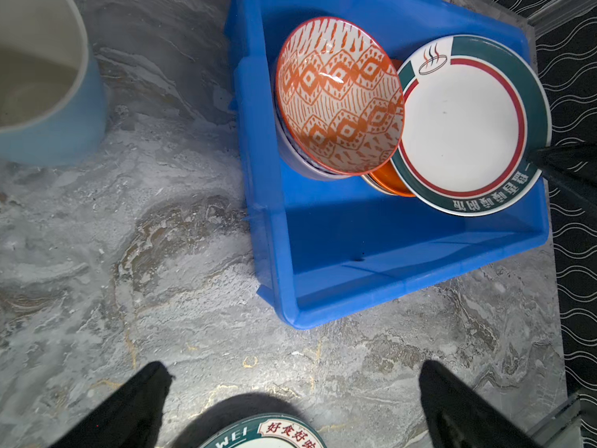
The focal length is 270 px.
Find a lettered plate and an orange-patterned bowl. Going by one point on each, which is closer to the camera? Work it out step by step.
Lettered plate: pixel (477, 110), depth ≈ 29.7 cm
Orange-patterned bowl: pixel (337, 82), depth ≈ 24.8 cm
Depths: 24.8 < 29.7
Closer: orange-patterned bowl
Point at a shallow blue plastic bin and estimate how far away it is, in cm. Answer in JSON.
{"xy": [350, 247], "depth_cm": 30.9}
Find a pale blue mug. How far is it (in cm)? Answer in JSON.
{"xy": [14, 98], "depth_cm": 19.0}
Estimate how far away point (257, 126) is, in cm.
16.8
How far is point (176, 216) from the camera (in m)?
0.234
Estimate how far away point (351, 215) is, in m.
0.312
